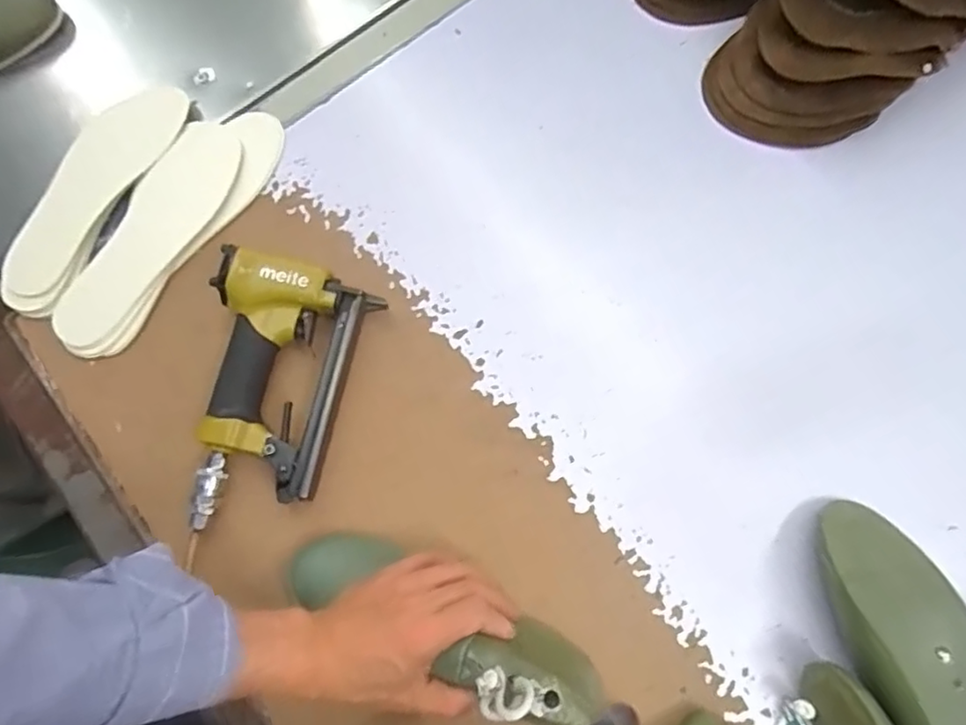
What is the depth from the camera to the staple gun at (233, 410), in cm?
51.1
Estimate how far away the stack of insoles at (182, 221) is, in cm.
56.3
